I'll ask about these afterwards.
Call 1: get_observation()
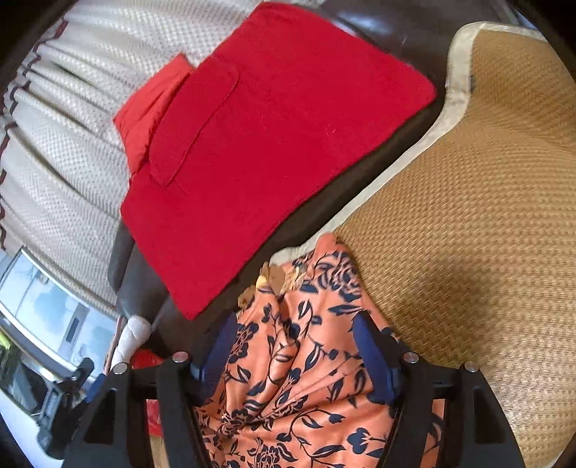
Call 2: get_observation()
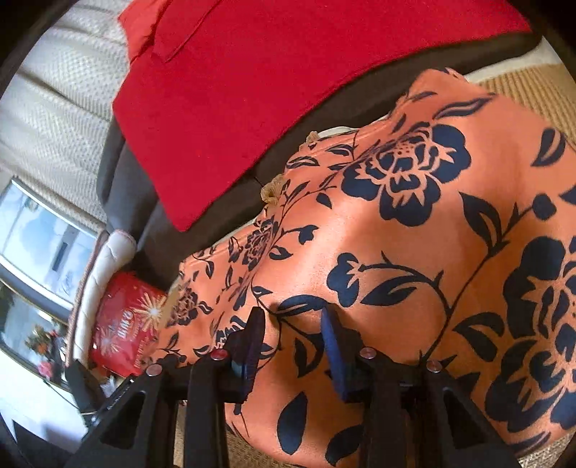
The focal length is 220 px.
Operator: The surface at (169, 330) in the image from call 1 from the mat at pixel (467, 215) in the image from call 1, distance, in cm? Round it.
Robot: It's about 83 cm.
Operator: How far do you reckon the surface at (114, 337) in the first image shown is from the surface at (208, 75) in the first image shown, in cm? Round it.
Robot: My estimate is 86 cm.
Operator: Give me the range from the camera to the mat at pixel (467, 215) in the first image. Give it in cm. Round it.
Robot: 18 cm or so.
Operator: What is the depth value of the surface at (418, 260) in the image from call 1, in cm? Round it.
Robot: Looks like 21 cm.
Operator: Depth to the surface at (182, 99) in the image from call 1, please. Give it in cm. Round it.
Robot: Maybe 44 cm.
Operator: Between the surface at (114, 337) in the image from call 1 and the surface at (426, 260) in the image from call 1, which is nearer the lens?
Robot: The surface at (426, 260) in the image from call 1, it seems.
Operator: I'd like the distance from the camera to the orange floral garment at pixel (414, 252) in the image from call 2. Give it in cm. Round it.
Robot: I'd say 10 cm.
